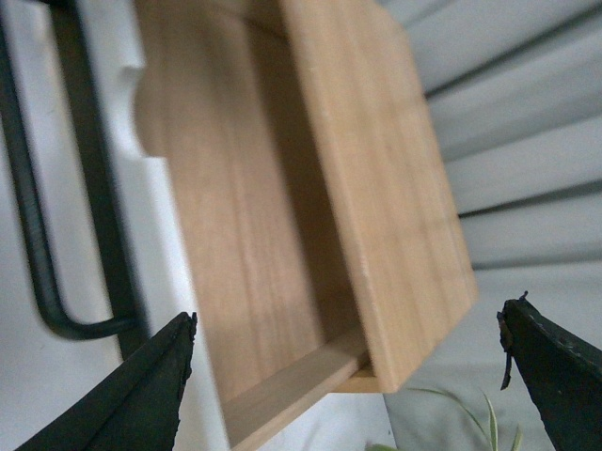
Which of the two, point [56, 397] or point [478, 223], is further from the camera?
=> Point [478, 223].
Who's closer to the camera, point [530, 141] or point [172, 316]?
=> Point [172, 316].
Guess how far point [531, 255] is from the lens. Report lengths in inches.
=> 17.5 in.
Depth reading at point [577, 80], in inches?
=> 15.7 in.
